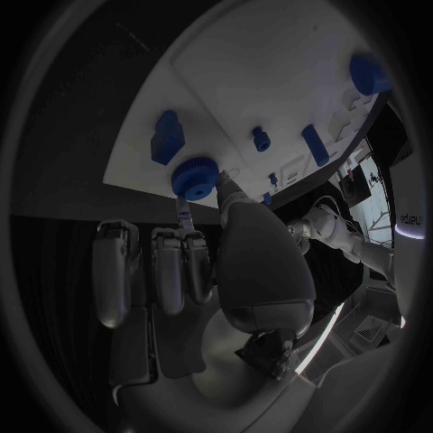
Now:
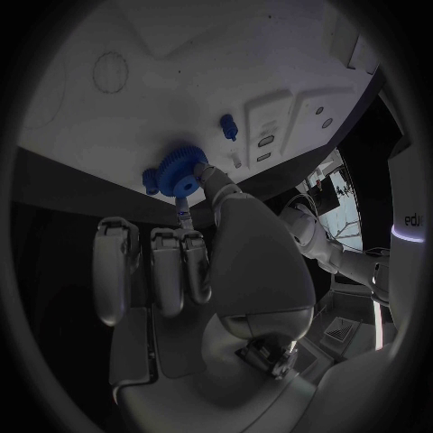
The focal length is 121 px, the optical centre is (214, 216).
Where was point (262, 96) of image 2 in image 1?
[289, 162]
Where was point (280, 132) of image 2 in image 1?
[300, 170]
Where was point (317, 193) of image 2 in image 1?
[348, 183]
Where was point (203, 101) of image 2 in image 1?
[263, 172]
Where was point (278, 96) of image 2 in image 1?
[297, 160]
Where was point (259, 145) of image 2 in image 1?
[288, 178]
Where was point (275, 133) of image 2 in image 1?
[297, 172]
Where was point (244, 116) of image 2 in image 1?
[280, 171]
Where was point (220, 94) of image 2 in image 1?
[270, 168]
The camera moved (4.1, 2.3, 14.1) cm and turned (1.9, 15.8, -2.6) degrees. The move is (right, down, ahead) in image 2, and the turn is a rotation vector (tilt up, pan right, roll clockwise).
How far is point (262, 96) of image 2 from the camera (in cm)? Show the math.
Match in image 1: (289, 162)
Lens distortion: too large to triangulate
Depth by eye ≈ 9.0 cm
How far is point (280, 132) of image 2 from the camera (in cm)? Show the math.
Match in image 1: (300, 170)
Lens distortion: too large to triangulate
Depth by eye ≈ 13.3 cm
